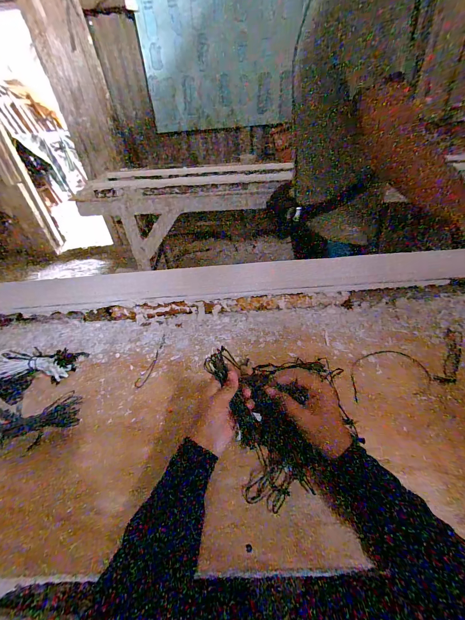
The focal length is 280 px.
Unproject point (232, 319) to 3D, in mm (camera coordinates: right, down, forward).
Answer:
(0, 21, 630)

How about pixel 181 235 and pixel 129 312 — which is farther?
pixel 181 235

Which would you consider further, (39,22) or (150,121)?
(150,121)

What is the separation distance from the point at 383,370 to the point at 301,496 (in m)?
0.272

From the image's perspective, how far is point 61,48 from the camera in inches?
59.72

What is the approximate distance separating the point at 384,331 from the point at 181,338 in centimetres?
43.4

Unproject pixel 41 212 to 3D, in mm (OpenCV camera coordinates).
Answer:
(-1519, -776, 2206)

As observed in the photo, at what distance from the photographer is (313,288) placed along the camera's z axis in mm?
624

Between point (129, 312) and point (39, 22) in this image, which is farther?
point (39, 22)

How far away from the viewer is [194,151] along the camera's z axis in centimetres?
197.5

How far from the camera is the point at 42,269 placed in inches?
89.59

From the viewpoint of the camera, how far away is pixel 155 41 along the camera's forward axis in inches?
63.52

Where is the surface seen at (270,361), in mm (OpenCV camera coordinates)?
(73, 99, 538)

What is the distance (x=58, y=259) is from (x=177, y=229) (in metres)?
1.524

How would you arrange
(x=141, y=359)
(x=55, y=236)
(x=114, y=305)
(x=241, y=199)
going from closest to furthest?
1. (x=141, y=359)
2. (x=114, y=305)
3. (x=241, y=199)
4. (x=55, y=236)

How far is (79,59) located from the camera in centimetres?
152.3

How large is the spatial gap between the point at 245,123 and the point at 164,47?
24.56 inches

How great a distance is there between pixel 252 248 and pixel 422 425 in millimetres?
999

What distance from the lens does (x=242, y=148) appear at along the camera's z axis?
199.0 centimetres

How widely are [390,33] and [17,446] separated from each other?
93.2cm

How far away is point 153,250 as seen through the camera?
1483mm

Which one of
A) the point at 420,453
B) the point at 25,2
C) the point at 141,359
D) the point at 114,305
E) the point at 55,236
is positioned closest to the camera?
the point at 420,453

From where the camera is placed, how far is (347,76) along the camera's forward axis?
1.891ft
